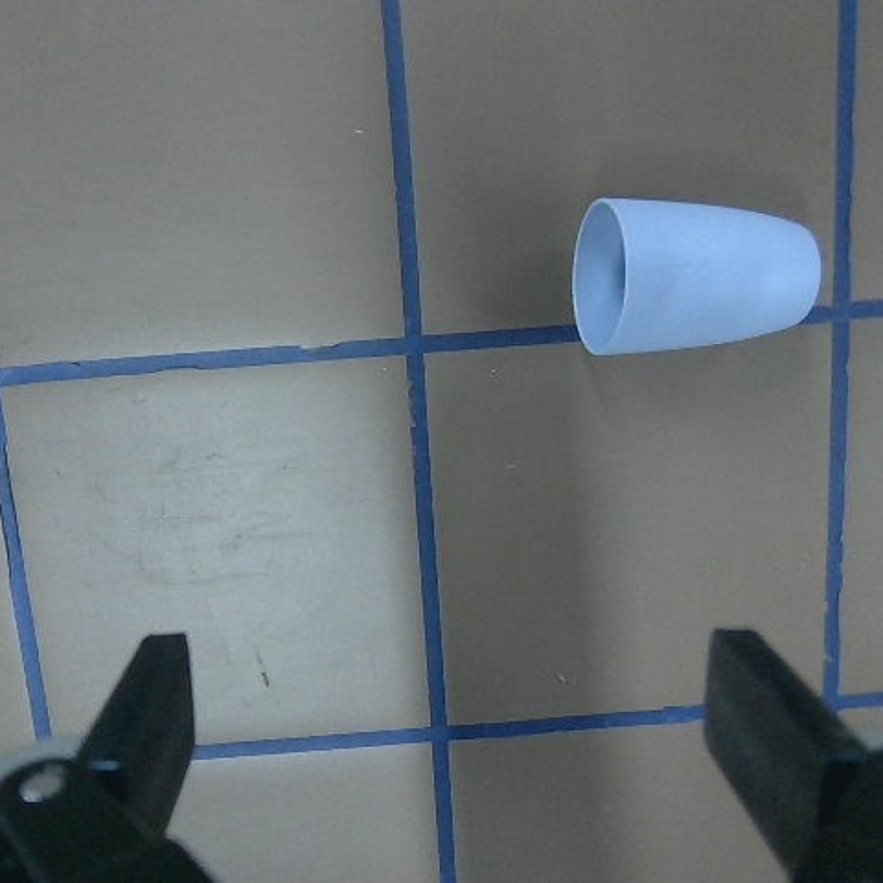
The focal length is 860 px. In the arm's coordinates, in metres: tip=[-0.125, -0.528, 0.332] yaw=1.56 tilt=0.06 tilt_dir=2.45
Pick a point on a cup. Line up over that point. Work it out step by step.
Cup: pixel (668, 275)
Spot straight below the gripper: (399, 413)
Offset right in the image: about 0.125 m
Offset up in the image: about 0.071 m
Image right, in the arm's axes = (cos(yaw), sin(yaw)) = (cos(1.56), sin(1.56)) = (0.011, 1.000)
Image up, in the arm's axes = (-sin(yaw), cos(yaw)) = (-1.000, 0.011)
Move = offset right * image right + offset up * image up = 0.125 * (0.011, 1.000) + 0.071 * (-1.000, 0.011) = (-0.070, 0.126) m
Target = tip + move = (-0.125, -0.528) + (-0.070, 0.126) = (-0.195, -0.402) m
Length of the move = sqrt((-0.070)^2 + 0.126^2) = 0.144 m
Lined up to begin with (within 0.02 m)? 0.144 >= 0.02, so no
